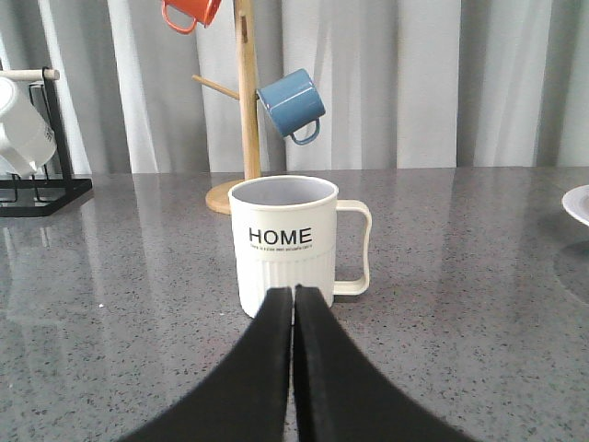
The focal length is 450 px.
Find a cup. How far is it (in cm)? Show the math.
Position in the image: (293, 105)
Edge pixels: (273, 121), (320, 97)
Apparent size = sqrt((320 - 273)^2 + (121 - 97)^2) = 53 px
Actual size: about 6.7 cm
Depth = focal length * actual size / apparent size = 450 * 6.7 / 53 = 56.9 cm
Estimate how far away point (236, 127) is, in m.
0.75
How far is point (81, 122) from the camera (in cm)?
76.3
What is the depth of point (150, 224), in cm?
55.4
